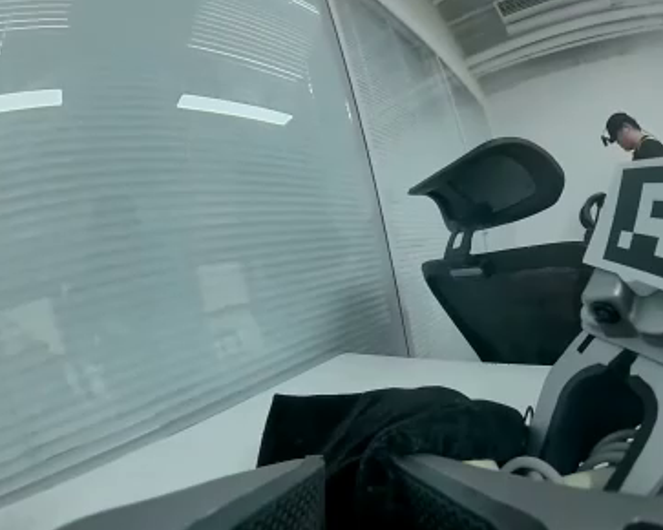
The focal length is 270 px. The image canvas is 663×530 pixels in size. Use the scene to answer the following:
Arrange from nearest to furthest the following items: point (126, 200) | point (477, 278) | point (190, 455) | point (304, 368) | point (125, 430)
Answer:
point (190, 455) → point (125, 430) → point (126, 200) → point (477, 278) → point (304, 368)

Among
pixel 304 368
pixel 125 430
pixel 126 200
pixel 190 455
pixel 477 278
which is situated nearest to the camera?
pixel 190 455

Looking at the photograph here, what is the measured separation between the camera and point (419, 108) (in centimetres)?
123.9

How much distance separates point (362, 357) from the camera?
58.0 centimetres

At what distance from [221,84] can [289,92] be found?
194 millimetres

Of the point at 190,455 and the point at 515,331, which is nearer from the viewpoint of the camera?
the point at 190,455

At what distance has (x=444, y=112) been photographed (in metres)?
1.486

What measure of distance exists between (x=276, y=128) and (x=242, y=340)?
49.8 centimetres

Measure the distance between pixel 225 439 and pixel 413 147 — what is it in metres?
1.185

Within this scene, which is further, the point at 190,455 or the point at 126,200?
the point at 126,200

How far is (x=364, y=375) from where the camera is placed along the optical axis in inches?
18.31

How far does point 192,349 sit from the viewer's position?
0.439m

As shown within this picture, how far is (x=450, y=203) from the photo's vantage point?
23.27 inches

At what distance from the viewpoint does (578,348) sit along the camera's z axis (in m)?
0.131

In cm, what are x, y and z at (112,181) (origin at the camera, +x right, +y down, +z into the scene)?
(-36.3, -15.0, 39.7)

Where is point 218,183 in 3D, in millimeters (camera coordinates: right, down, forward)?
(-222, -164, 529)

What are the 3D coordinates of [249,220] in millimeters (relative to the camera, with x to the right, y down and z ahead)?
(-169, -94, 563)

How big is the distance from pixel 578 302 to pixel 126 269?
2.468 ft

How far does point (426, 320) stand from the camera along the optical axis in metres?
0.941

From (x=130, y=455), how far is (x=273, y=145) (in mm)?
669

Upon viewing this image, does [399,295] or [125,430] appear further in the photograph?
[399,295]

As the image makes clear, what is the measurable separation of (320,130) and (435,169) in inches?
27.32

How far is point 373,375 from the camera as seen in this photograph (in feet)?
1.495
